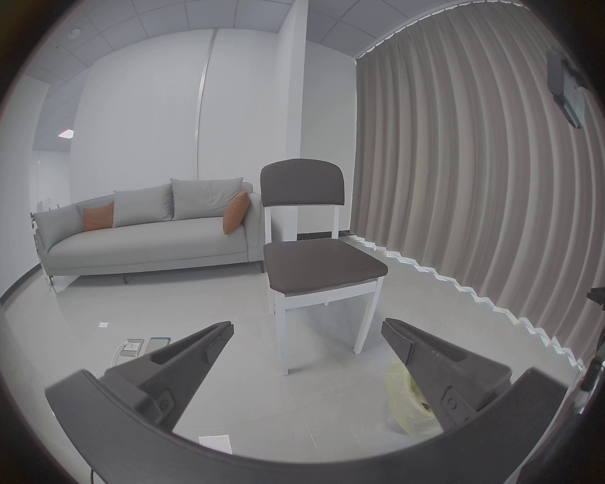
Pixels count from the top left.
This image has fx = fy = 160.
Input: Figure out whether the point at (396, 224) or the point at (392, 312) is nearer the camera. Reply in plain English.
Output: That would be the point at (392, 312).
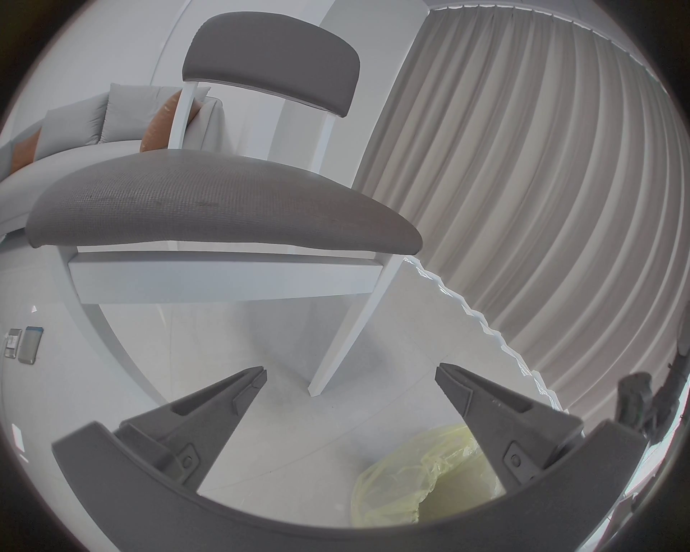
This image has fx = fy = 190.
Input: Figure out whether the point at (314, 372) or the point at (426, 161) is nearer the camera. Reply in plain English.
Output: That would be the point at (314, 372).
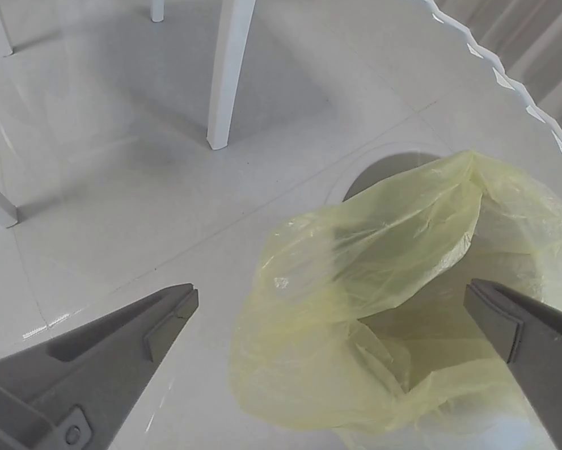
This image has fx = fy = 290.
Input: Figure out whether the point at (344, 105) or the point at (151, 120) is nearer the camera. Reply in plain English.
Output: That would be the point at (151, 120).
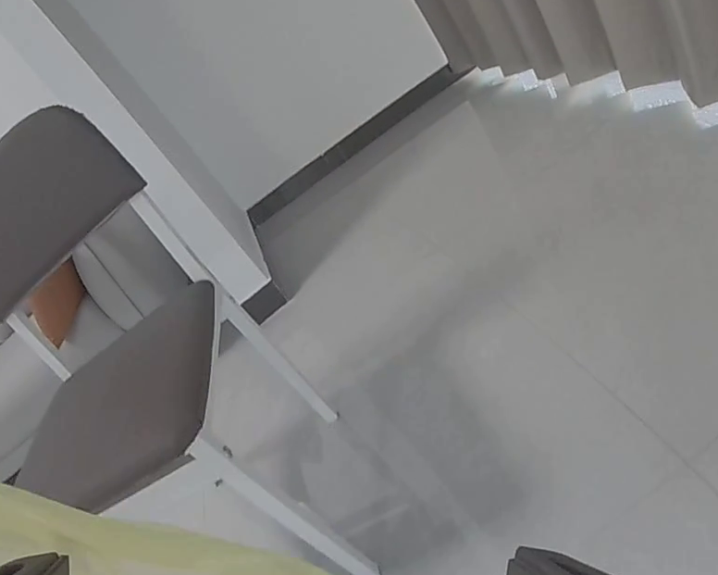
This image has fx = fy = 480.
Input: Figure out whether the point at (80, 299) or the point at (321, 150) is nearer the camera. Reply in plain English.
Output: That would be the point at (80, 299).
